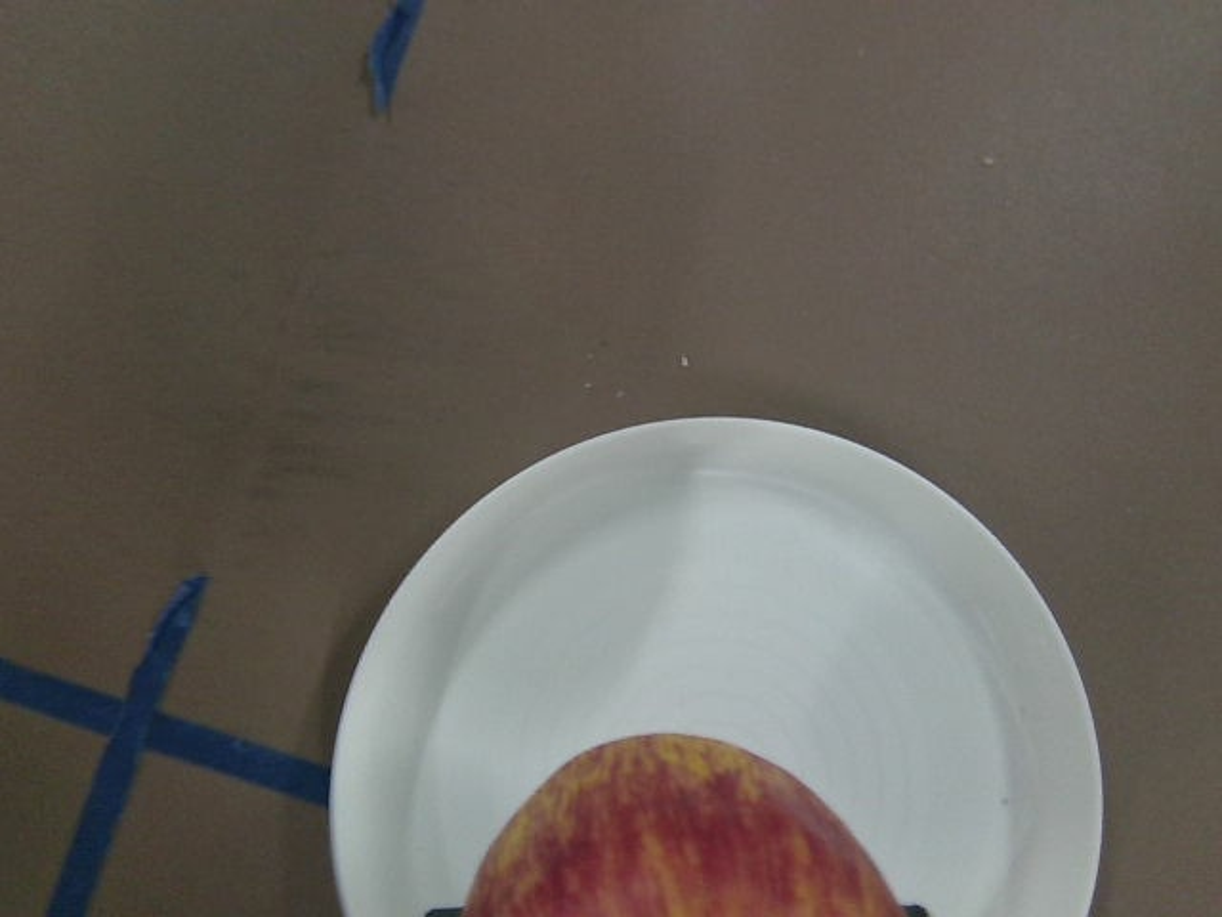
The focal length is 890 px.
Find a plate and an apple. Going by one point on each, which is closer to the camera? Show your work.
Plate: at (764, 575), depth ≈ 23.6 cm
Apple: at (678, 831), depth ≈ 14.5 cm
Comparison: 14.5 < 23.6
Answer: apple
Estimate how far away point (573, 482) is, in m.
0.228
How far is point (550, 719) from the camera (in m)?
0.229
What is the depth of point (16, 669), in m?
0.226
